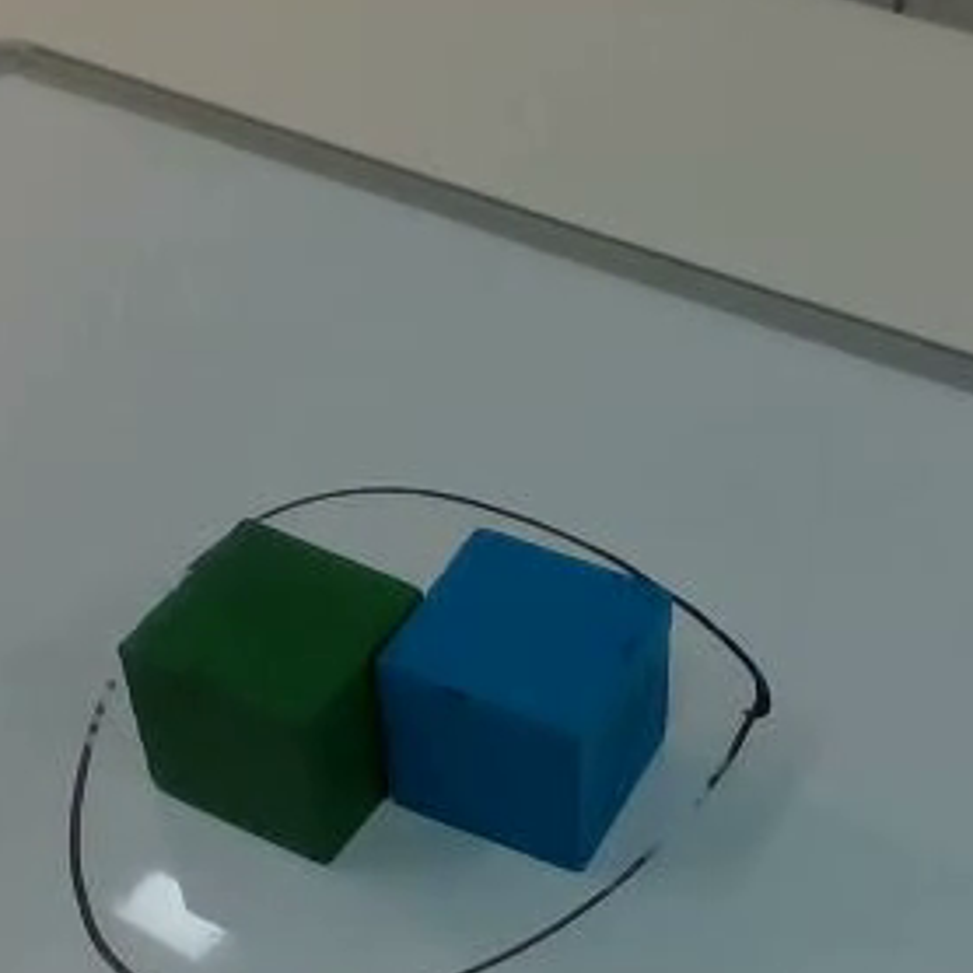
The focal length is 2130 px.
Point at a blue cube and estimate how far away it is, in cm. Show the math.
Pixel: (523, 680)
Endpoints: (476, 832), (567, 557)
Apparent span = √((567 - 476)² + (832 - 557)²) = 290 px
Real span ≈ 6.6 cm
Distance = focal length × real span / apparent span = 2130 × 6.6 / 290 = 48.5 cm
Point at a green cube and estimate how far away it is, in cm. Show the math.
Pixel: (253, 663)
Endpoints: (213, 813), (326, 549)
Apparent span = √((326 - 213)² + (813 - 549)²) = 287 px
Real span ≈ 6.6 cm
Distance = focal length × real span / apparent span = 2130 × 6.6 / 287 = 49.0 cm
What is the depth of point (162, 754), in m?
0.488
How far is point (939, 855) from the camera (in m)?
0.491
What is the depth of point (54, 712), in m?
0.523
